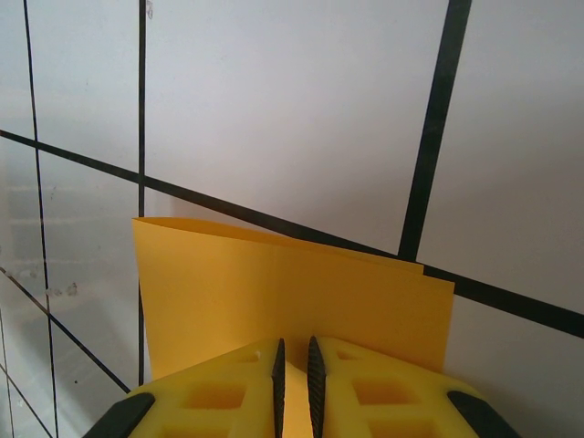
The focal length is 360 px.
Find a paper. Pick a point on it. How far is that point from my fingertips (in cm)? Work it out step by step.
Where the fingertips would meet: at (299, 355), depth ≈ 9.3 cm
Paper: at (224, 287), depth ≈ 10.4 cm
Forward = object depth - fingertip depth = 10.4 - 9.3 = 1.1 cm
Right of the fingertips ≈ -2.2 cm
Down from the fingertips ≈ -1.6 cm
Straight-line distance = √(forward² + right² + down²) = √(1.1² + (-2.2)² + (-1.6)²) = 2.9 cm
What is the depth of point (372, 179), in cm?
7.7
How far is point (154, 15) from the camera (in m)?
0.113
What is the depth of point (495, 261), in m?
0.065
